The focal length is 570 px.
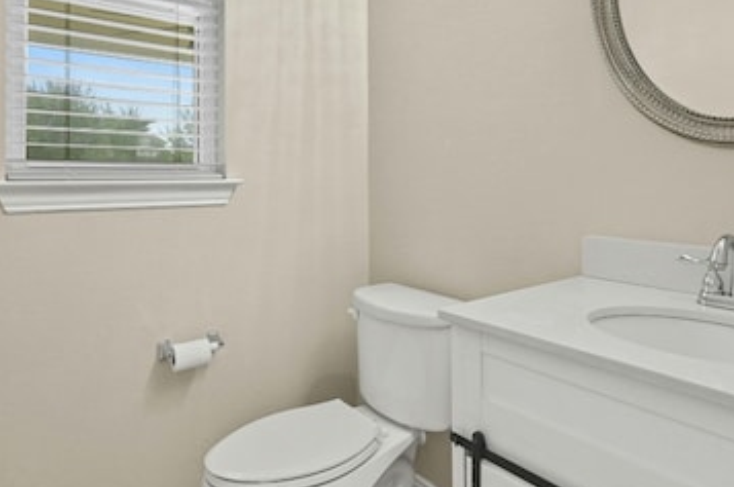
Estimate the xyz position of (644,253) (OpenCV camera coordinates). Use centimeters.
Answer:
(62, 2, 124)

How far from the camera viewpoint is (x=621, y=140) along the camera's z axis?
1.27 meters

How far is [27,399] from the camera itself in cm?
153

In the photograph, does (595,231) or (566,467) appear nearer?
(566,467)

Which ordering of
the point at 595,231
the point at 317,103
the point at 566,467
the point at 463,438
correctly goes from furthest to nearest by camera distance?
the point at 317,103 → the point at 595,231 → the point at 463,438 → the point at 566,467

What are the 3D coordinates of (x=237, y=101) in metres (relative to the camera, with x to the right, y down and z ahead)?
(-0.40, -0.45, 1.73)

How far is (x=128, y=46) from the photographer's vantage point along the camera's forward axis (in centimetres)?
160

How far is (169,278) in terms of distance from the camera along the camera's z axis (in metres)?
1.68

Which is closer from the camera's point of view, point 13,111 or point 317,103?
point 13,111

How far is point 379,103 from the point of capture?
1966 mm

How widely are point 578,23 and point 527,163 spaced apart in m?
0.37

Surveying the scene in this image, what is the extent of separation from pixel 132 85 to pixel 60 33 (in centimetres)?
21

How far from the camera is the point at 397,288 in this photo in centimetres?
183

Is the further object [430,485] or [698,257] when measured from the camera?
[430,485]

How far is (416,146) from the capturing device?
1.82m

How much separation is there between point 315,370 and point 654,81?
139 cm

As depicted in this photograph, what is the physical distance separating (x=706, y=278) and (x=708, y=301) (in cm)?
4

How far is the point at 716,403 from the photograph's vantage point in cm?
71

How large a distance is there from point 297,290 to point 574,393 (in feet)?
3.86

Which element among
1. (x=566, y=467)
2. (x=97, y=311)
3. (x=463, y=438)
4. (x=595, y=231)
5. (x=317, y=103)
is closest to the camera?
(x=566, y=467)

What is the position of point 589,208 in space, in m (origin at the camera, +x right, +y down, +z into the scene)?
(0.54, -0.09, 1.35)

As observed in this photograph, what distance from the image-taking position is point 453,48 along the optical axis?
5.44 ft

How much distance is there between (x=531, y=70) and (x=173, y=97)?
1044mm
